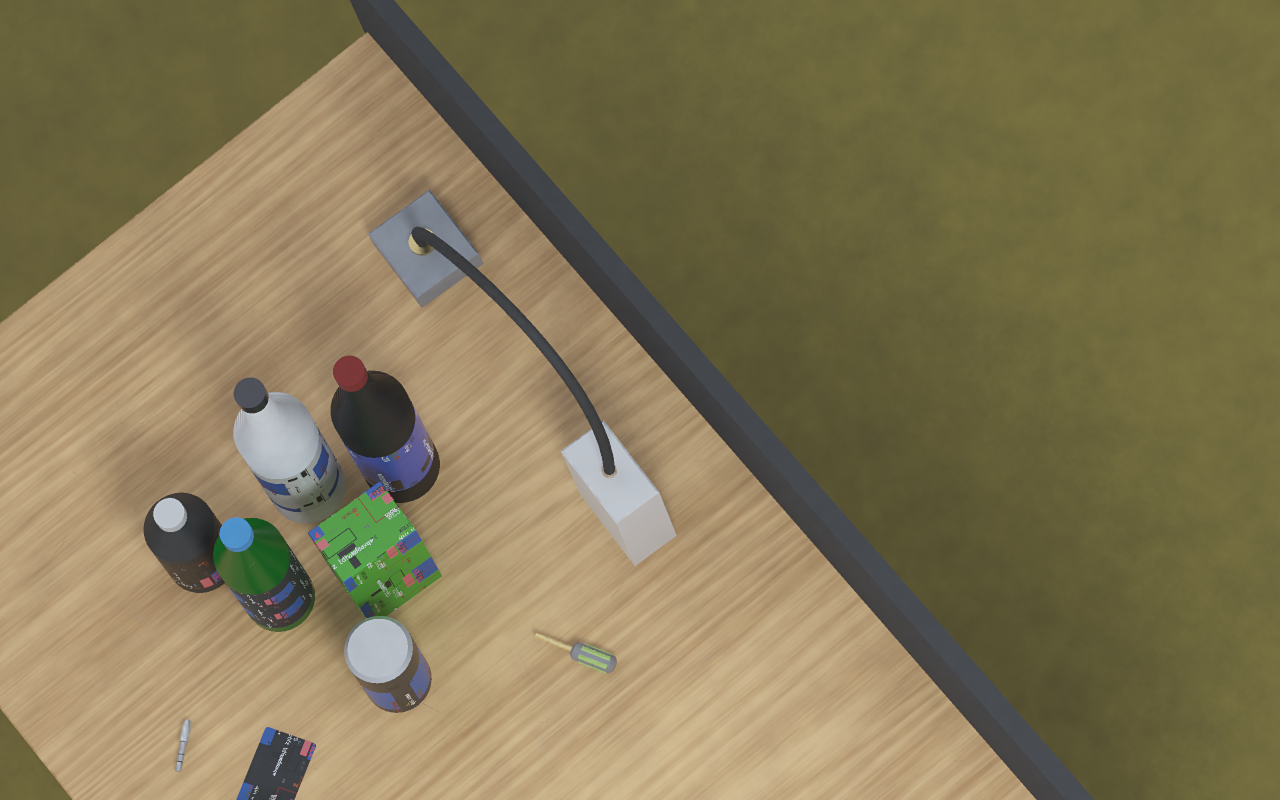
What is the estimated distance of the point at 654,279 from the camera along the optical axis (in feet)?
19.470

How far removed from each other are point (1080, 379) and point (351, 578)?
1.262 meters

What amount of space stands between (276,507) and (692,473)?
16.11 inches

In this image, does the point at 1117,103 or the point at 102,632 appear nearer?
the point at 102,632

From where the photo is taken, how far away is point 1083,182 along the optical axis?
232.59 inches

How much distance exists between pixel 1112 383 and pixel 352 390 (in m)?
1.327

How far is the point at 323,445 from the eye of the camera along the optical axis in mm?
4933

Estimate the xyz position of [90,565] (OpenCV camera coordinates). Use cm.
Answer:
(-54.1, 16.3, 505.7)

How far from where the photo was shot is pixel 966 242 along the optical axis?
5.903 metres

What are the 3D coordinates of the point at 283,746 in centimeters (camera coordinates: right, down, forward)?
(-34.5, 33.6, 497.5)

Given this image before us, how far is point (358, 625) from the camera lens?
4.877m

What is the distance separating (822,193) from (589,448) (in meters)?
1.136

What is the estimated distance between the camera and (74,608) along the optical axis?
16.552 feet

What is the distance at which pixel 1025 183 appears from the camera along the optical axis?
19.409 ft

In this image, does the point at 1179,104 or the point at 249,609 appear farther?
the point at 1179,104

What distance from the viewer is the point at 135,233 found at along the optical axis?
516.0cm

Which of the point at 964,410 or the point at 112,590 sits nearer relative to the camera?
the point at 112,590

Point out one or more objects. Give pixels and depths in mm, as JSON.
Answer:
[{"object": "screwdriver", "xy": [585, 654], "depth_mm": 4948}]
